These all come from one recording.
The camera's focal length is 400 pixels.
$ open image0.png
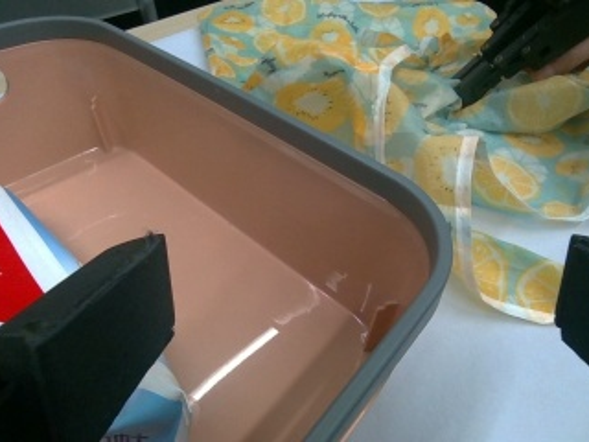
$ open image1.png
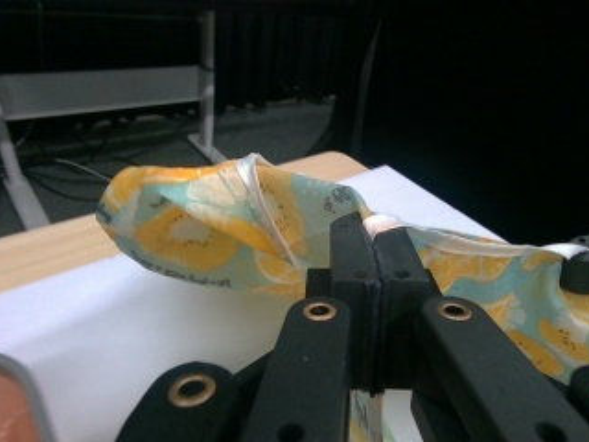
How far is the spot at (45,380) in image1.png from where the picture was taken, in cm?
28.7 cm
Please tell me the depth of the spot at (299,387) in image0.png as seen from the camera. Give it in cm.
18.4 cm
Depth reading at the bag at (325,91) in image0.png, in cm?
27.6 cm
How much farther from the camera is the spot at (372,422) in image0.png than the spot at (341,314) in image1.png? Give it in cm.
10.4 cm
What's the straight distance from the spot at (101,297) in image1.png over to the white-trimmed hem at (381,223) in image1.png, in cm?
30.0 cm
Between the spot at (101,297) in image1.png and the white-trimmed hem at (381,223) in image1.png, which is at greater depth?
The spot at (101,297) in image1.png
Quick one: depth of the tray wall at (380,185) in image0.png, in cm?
15.6 cm
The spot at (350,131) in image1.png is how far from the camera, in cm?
166.6 cm
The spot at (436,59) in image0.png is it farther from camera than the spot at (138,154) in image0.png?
Yep
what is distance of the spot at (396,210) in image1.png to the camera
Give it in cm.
50.8 cm
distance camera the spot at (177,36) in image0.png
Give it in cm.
43.9 cm
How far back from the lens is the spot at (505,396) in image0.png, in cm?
17.8 cm
